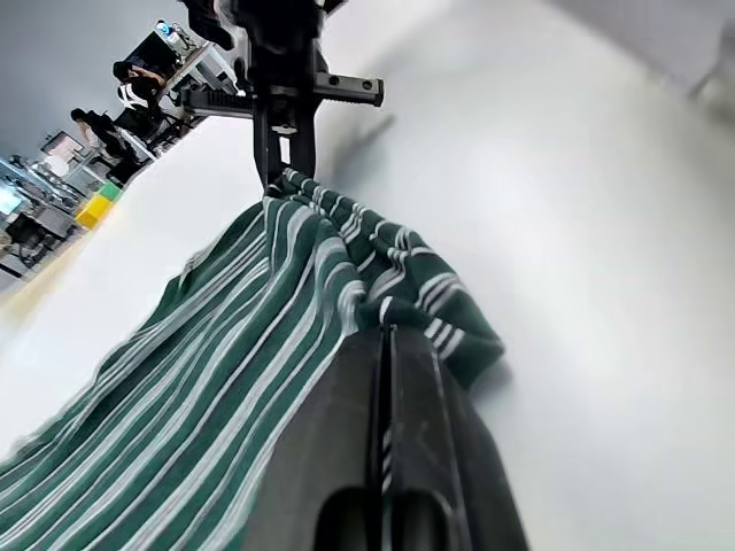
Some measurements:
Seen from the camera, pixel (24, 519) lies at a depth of 18.3 cm.
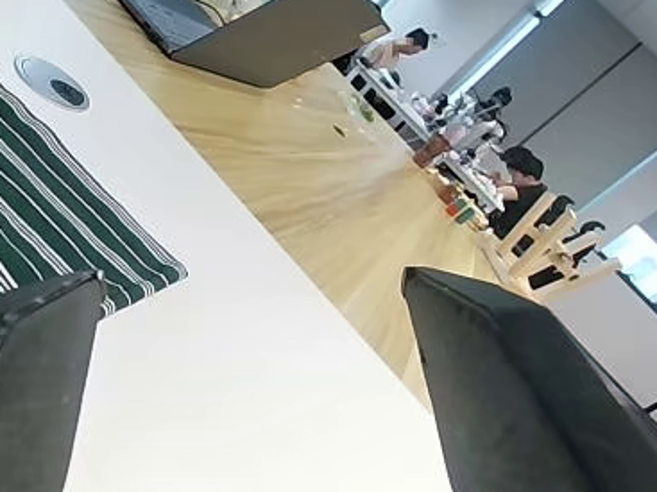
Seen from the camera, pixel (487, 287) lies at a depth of 9.0 cm.
